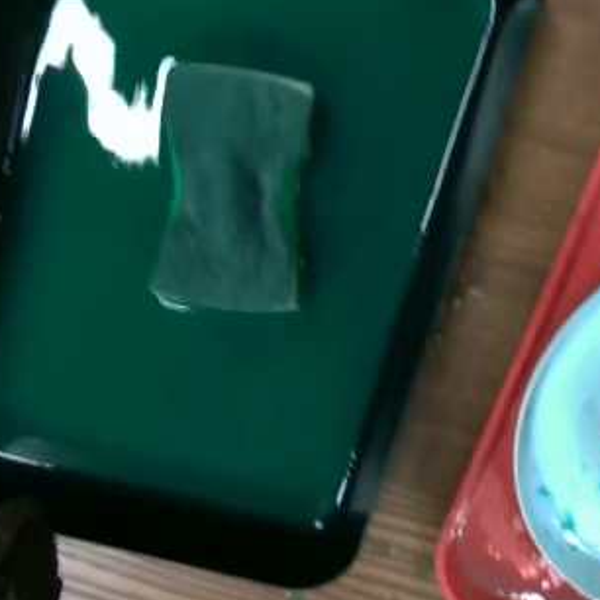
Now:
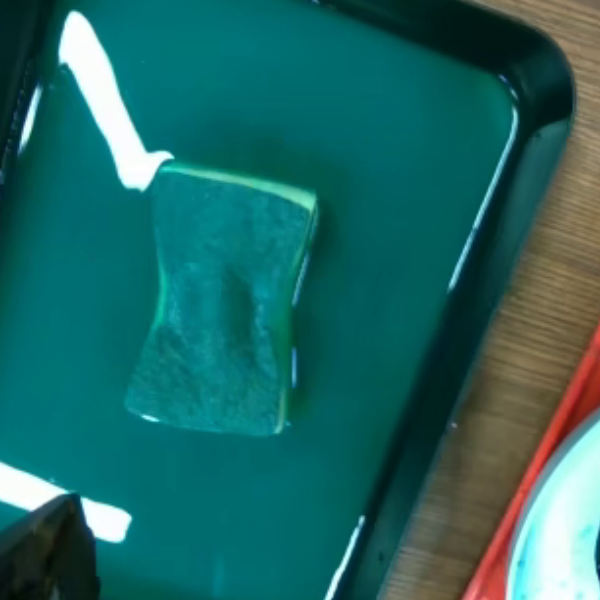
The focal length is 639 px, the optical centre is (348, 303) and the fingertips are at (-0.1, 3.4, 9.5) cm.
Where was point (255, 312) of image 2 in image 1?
[263, 197]
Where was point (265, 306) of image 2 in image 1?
[272, 191]
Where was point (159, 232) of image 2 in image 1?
[170, 126]
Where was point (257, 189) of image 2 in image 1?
[257, 77]
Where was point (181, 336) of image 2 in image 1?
[196, 222]
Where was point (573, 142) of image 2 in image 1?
[548, 25]
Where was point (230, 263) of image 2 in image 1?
[237, 150]
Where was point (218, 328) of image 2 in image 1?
[229, 211]
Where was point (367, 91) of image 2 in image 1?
out of view
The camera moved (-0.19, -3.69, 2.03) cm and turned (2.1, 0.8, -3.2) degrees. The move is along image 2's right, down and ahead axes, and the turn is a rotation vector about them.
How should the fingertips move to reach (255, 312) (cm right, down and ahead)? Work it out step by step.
In image 1: (263, 197)
Lens distortion: small
Without the rotation = (263, 197) rotated by (-2.1, -0.8, 3.2) degrees = (260, 216)
Disparity in y = 216 - 312 = -96 px
Pixels from centre = 216 - 303 = -87 px
Depth = (focal length * move down - pixels from centre * move ahead) / disparity = (639 * (-3.69) - (-87) * 2.03) / (-96) = (-2357.91 - (-176.61)) / (-96) = -2181.3 / (-96) = 22.7 cm
Right of the camera = (x - centre x) * depth / focal length = (255 - 348) * 22.7 / 639 = -3.3 cm
Down from the camera = (y - centre y) * depth / focal length = (312 - 303) * 22.7 / 639 = 0.3 cm
From the fingertips = (right, down, depth) - fingertips = (-3.3, 0.3, 22.7) - (-0.1, 3.4, 9.5) = (-3.2, -3.1, 13.2) cm
Would closing now pinch that exact spot? no
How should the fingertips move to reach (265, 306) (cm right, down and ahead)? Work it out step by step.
In image 1: (272, 191)
Lens distortion: small
Without the rotation = (272, 191) rotated by (-2.1, -0.8, 3.2) degrees = (269, 211)
Disparity in y = 211 - 306 = -95 px
Pixels from centre = 211 - 303 = -92 px
Depth = (focal length * move down - pixels from centre * move ahead) / disparity = (639 * (-3.69) - (-92) * 2.03) / (-95) = (-2357.91 - (-186.76)) / (-95) = -2171.15 / (-95) = 22.9 cm
Right of the camera = (x - centre x) * depth / focal length = (265 - 348) * 22.9 / 639 = -3.0 cm
Down from the camera = (y - centre y) * depth / focal length = (306 - 303) * 22.9 / 639 = 0.1 cm
From the fingertips = (right, down, depth) - fingertips = (-3.0, 0.1, 22.9) - (-0.1, 3.4, 9.5) = (-2.9, -3.3, 13.4) cm
Would closing now pinch that exact spot? no
